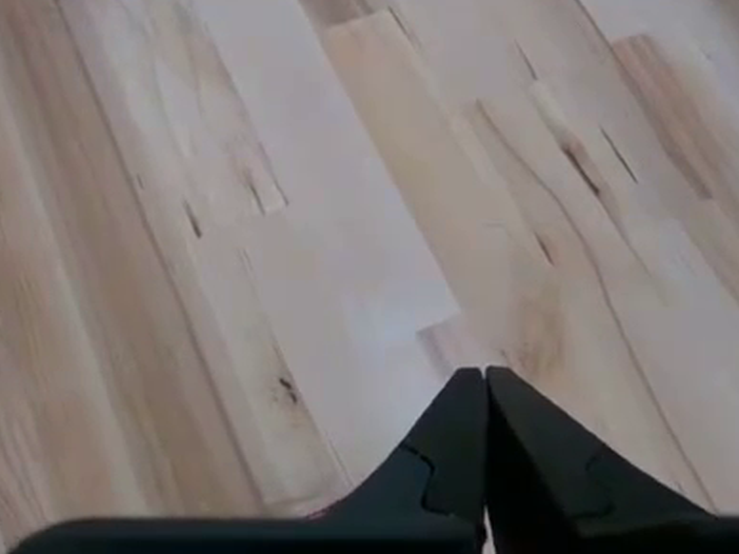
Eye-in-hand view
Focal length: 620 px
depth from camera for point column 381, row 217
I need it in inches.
Around 10.1 in
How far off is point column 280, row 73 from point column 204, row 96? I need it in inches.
Around 1.4 in
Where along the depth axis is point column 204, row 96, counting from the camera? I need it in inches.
Around 10.7 in
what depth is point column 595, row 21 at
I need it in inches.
Around 11.9 in
